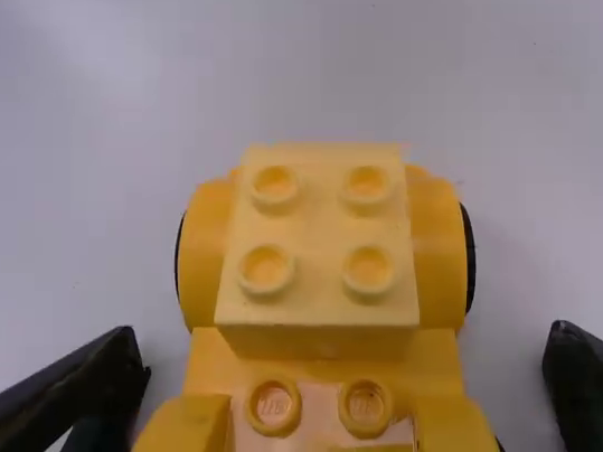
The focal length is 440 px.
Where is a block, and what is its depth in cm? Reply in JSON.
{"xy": [318, 279], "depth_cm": 7.1}
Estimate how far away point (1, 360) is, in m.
0.102
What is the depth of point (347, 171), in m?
0.081
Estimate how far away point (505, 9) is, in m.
0.178
